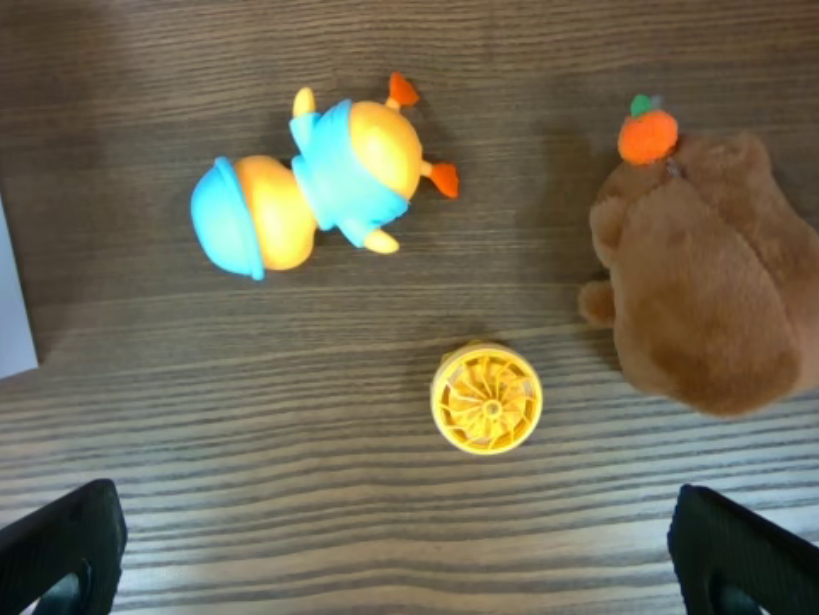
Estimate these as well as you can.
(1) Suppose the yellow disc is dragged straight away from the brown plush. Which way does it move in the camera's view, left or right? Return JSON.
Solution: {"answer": "left"}
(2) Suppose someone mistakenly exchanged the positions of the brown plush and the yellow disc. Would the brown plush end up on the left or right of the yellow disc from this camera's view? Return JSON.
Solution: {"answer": "left"}
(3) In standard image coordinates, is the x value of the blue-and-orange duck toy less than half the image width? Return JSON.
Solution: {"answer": "yes"}
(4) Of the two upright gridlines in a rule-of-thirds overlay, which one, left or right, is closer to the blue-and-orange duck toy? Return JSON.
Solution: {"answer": "left"}
